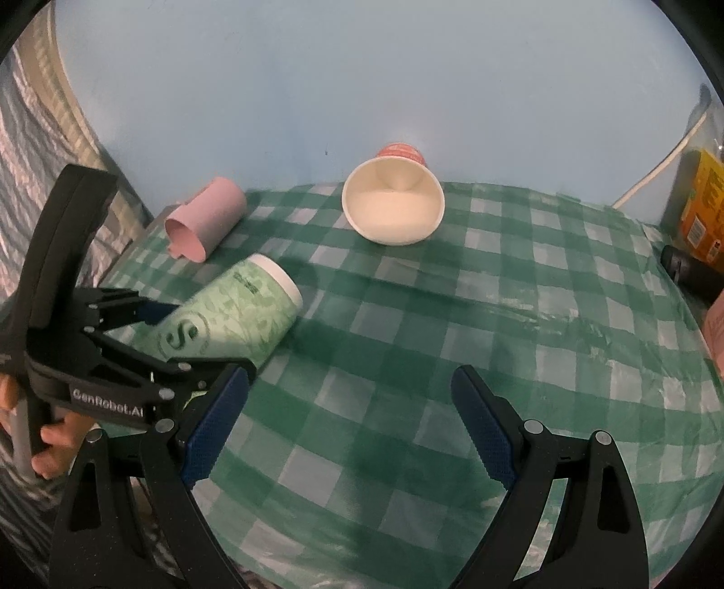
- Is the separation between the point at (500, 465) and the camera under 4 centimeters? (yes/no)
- no
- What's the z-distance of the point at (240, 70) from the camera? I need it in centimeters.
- The depth is 24.0 centimeters.
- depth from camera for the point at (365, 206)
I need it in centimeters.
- It's about 25.5 centimeters away.
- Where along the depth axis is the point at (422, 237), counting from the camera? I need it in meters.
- I'd estimate 0.237 meters.
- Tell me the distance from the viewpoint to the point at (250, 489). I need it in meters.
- Looks like 0.139 meters.
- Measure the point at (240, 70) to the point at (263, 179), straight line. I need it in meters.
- Straight line: 0.171 meters.
